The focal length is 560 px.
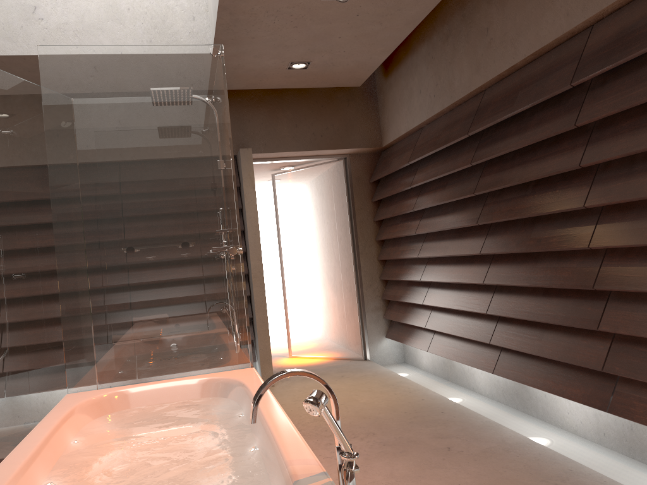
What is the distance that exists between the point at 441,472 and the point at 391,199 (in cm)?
300

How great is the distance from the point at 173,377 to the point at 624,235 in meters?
2.20

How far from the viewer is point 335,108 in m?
5.15

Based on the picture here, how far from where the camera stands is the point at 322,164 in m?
5.60

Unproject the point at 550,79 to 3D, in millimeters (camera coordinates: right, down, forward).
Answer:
(1138, -815, 2807)

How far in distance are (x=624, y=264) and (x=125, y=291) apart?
2.33 m

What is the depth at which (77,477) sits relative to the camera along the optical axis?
177 cm

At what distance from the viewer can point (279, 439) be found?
1676 mm

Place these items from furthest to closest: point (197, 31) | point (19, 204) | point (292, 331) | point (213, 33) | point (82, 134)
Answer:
point (292, 331)
point (197, 31)
point (213, 33)
point (19, 204)
point (82, 134)

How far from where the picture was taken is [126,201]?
2.80 meters

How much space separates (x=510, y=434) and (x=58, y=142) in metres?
2.75

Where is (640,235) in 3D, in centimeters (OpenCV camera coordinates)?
(130, -3, 230)

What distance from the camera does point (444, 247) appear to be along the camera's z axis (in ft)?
13.4

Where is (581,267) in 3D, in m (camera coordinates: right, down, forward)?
(1.25, 0.12, 2.71)

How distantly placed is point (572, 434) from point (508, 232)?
1.17m

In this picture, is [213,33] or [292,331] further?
[292,331]

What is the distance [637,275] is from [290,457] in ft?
5.57

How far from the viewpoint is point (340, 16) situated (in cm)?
346

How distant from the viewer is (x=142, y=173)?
2828 mm

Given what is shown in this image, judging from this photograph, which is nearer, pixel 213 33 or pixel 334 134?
pixel 213 33

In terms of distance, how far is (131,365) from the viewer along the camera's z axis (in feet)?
9.09

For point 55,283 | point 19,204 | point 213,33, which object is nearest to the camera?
point 19,204
